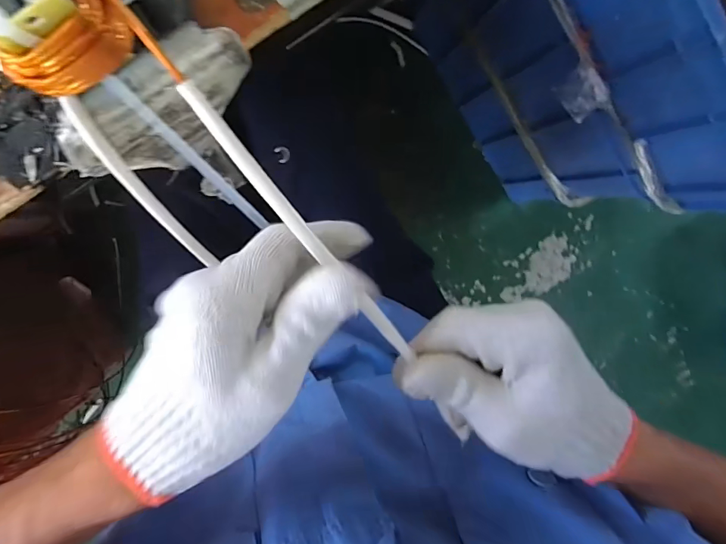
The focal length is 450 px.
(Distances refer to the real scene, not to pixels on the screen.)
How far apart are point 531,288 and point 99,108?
125.3 centimetres

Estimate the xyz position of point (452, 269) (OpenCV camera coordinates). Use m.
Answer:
(0.242, -0.006, 1.247)

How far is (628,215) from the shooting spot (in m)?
1.314

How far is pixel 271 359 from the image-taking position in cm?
19.3

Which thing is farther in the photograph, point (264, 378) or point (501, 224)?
point (501, 224)

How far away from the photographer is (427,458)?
13.69 inches

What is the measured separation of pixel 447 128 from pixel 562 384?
3.506 feet

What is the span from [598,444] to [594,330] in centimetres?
135.4

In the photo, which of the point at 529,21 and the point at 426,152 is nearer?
the point at 529,21

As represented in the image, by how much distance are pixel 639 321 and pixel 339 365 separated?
51.78 inches

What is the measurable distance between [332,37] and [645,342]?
1.307 m

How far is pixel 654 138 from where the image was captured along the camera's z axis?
2.240 feet

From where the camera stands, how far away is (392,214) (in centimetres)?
130.4

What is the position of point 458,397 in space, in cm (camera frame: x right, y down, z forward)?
(5.0, 6.7, 24.3)

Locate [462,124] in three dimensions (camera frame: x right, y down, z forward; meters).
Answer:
(0.255, -0.385, 1.189)

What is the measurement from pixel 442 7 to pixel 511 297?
0.752m

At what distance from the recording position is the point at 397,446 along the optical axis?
1.167 ft

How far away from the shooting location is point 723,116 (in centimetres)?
56.3

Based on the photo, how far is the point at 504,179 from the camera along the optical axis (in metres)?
1.213

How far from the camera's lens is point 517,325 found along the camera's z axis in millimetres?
240

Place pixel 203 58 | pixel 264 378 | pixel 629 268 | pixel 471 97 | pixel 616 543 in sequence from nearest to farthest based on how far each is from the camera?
pixel 264 378, pixel 203 58, pixel 616 543, pixel 471 97, pixel 629 268

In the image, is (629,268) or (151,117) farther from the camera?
(629,268)

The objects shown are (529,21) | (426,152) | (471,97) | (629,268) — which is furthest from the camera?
(629,268)
